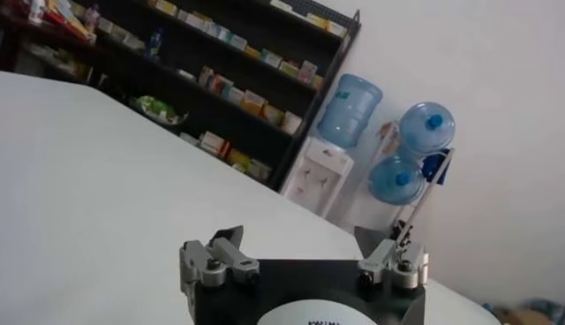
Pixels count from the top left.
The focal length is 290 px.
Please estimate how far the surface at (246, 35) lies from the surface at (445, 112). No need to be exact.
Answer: Approximately 4 feet
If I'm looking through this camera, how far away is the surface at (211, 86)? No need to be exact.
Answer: Approximately 7 feet
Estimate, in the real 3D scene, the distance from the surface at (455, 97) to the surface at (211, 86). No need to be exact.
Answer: Approximately 5 feet
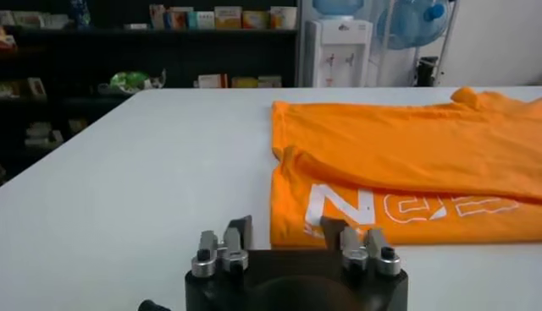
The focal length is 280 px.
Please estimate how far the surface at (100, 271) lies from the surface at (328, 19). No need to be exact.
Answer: Approximately 5 feet
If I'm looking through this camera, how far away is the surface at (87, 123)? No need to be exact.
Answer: Approximately 6 feet
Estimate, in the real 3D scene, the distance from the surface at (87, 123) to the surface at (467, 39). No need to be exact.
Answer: Approximately 9 feet
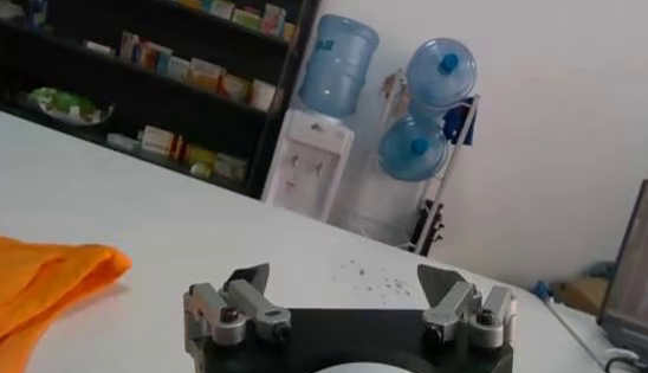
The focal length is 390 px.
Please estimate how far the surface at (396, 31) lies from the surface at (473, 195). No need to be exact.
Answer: Approximately 3 feet
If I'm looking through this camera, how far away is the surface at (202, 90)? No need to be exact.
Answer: Approximately 6 feet
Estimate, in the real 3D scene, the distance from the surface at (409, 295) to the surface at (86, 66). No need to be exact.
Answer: Approximately 7 feet
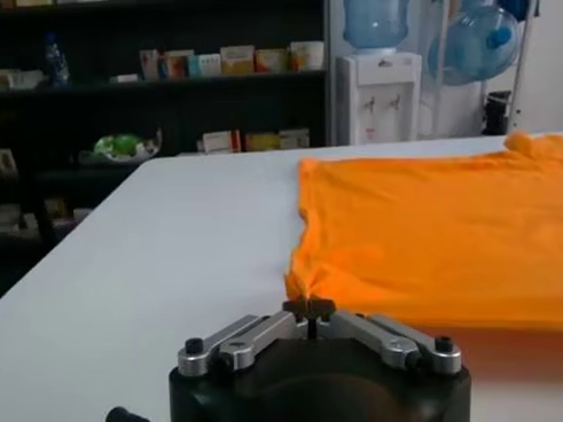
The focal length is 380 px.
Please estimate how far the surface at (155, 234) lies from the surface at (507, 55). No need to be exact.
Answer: Approximately 5 feet
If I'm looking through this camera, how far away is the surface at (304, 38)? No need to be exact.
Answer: Approximately 6 feet
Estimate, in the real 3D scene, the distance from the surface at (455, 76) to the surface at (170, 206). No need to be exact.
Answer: Approximately 5 feet
